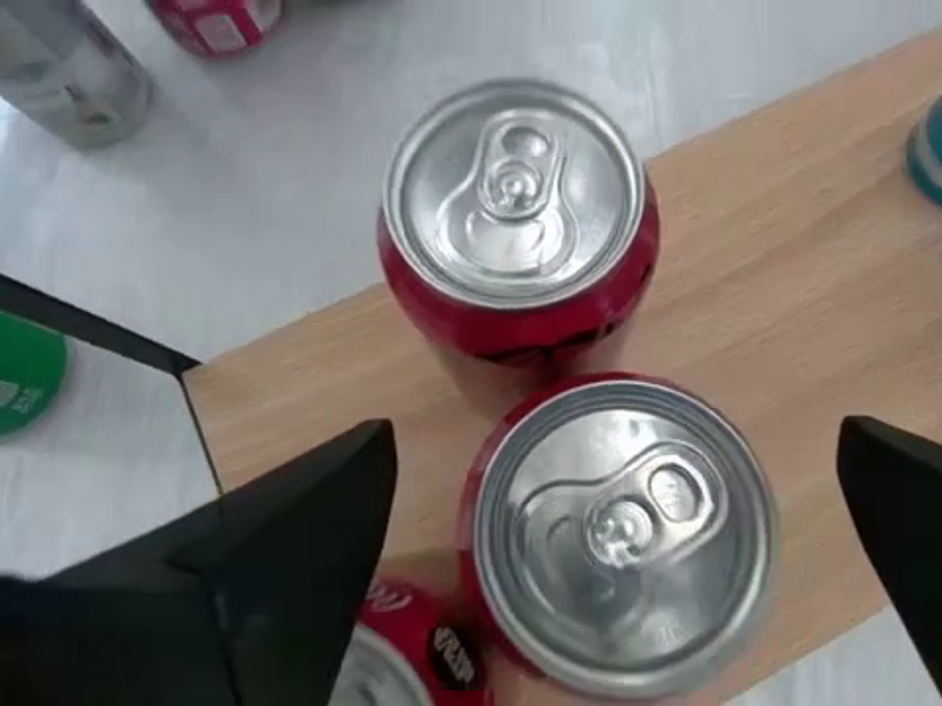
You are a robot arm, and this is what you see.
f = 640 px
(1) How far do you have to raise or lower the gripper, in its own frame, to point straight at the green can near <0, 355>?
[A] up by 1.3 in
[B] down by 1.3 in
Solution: B
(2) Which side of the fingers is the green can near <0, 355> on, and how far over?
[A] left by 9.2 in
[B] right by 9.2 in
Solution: A
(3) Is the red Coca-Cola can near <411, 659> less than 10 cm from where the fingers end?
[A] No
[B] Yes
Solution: B
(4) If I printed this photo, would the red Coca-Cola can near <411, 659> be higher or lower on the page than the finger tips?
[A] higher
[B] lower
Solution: B
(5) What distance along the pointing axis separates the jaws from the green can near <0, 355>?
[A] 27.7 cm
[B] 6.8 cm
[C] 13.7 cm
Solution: C
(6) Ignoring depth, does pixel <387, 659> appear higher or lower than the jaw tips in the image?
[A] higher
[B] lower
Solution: B
